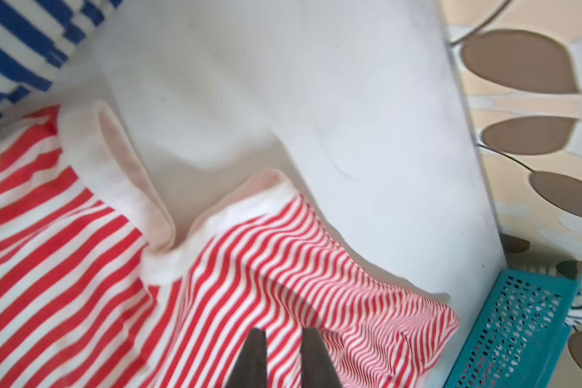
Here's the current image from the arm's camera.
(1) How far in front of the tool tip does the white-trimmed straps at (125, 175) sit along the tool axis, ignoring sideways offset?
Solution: Approximately 5.5 cm.
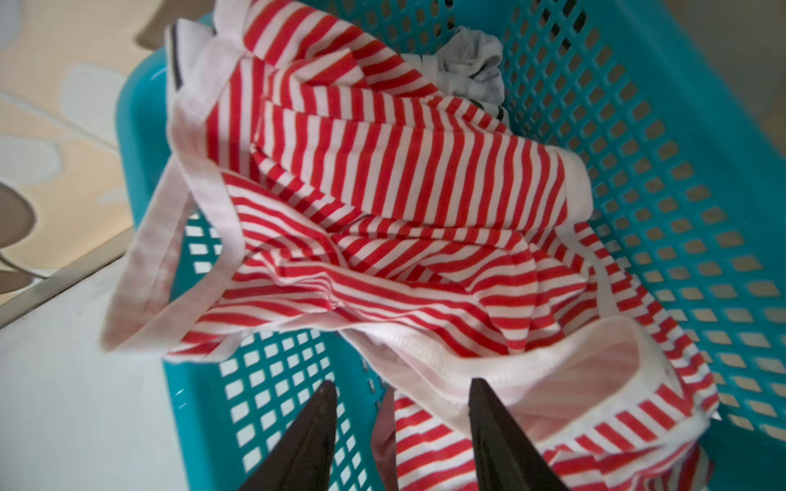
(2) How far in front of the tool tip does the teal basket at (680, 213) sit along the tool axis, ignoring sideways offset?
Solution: Approximately 5.4 cm.
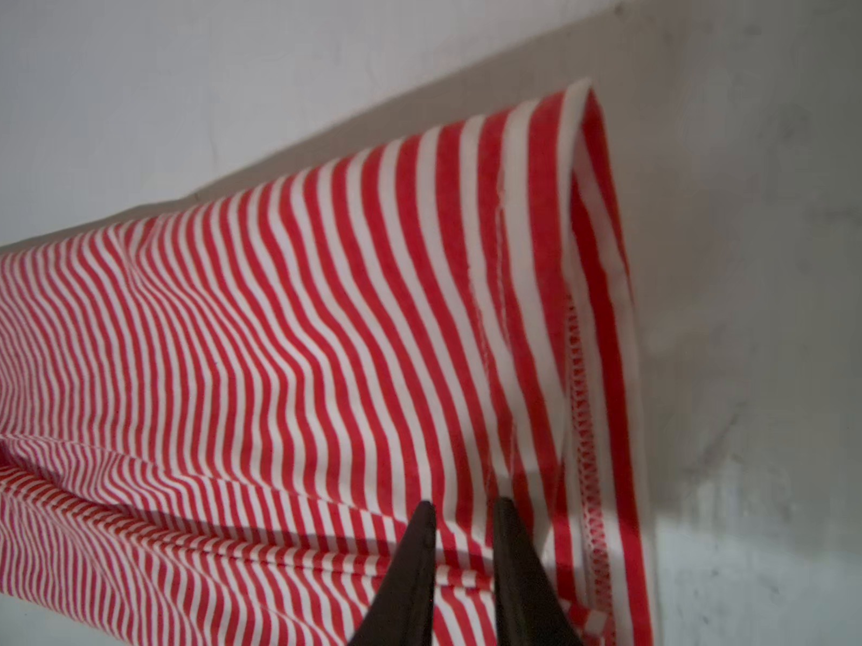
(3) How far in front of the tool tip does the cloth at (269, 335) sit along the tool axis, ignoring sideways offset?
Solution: Approximately 4.2 cm.
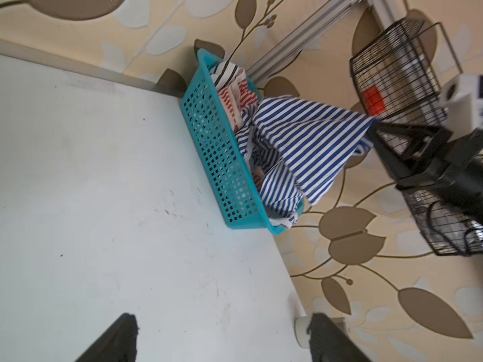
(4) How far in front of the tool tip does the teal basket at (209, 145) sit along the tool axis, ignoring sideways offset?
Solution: Approximately 37.5 cm.
